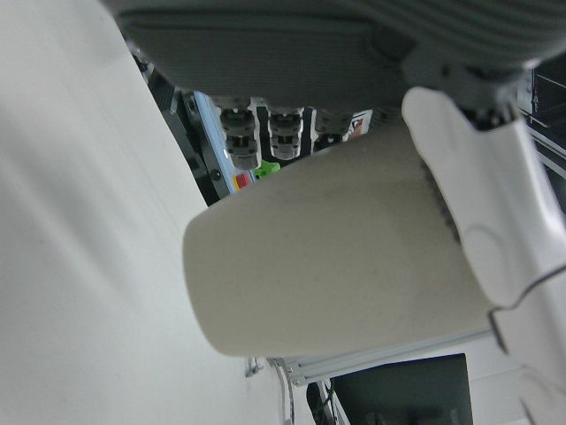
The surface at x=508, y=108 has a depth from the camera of 0.07 meters.
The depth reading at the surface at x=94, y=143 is 0.31 meters.
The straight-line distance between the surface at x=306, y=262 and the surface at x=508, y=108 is 0.06 meters.
